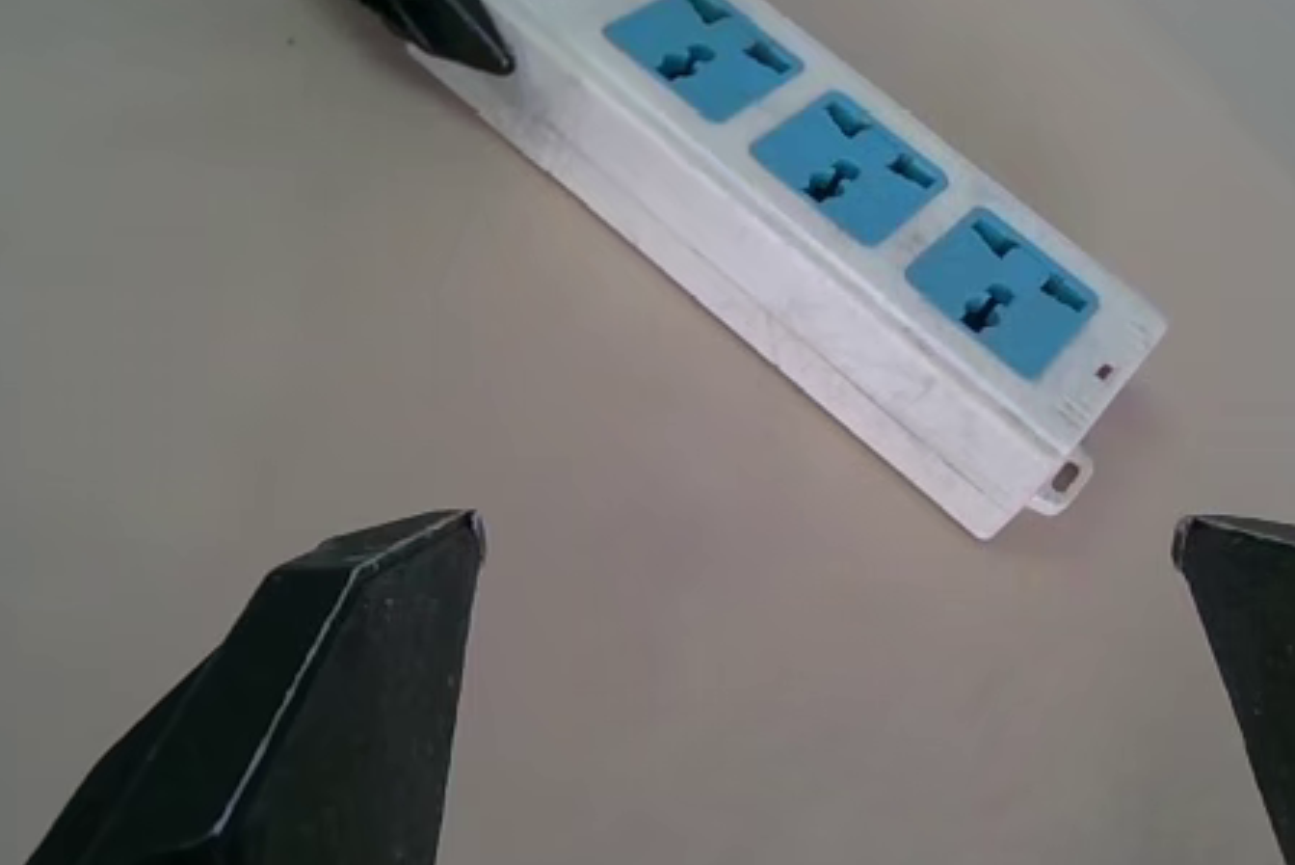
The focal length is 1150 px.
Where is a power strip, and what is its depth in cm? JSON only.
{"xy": [926, 308], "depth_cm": 22.4}
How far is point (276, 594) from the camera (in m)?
0.07
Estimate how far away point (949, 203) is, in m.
0.24
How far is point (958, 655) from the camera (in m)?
0.23
